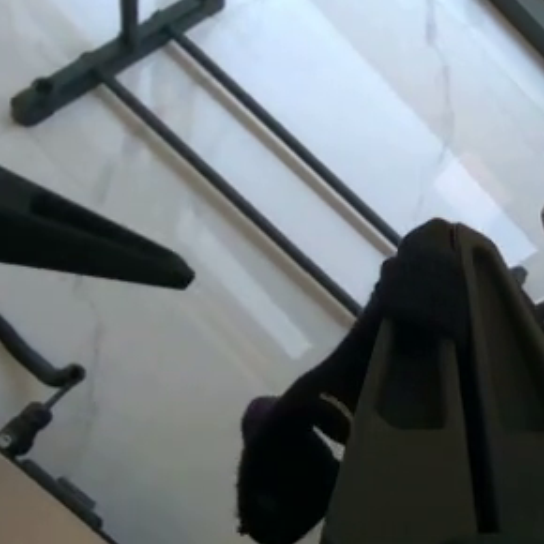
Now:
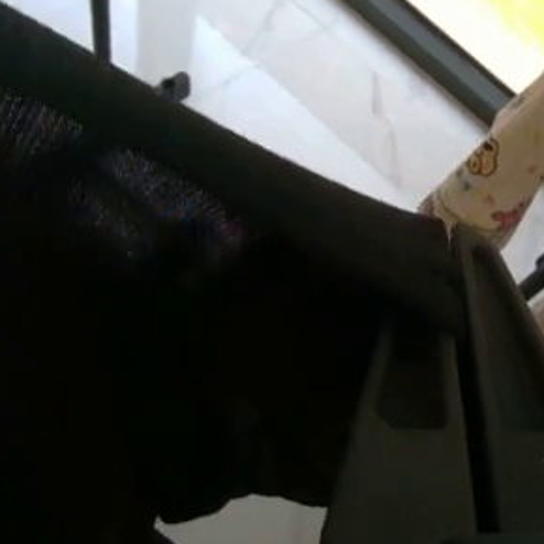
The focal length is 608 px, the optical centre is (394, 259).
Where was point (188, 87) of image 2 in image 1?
out of view
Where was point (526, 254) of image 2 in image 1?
out of view
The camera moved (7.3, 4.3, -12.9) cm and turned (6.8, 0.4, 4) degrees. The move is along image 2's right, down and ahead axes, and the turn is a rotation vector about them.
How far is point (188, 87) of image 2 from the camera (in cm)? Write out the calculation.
In image 1: out of view, so can't triangulate
Depth ≈ 117.0 cm
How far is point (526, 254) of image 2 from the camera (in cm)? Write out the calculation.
In image 1: out of view, so can't triangulate
Depth ≈ 132.5 cm
